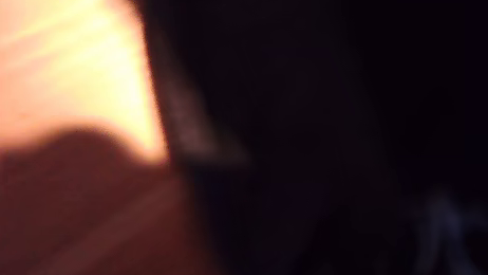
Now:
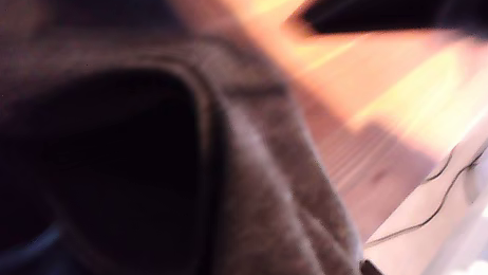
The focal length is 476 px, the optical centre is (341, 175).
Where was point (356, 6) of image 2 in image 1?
moved
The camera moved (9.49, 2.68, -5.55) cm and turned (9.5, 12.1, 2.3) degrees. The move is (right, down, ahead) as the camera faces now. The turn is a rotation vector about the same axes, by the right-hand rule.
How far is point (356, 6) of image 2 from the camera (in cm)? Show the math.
Same point in image 1: it moved, so can't triangulate
Depth by eye ≈ 16.1 cm
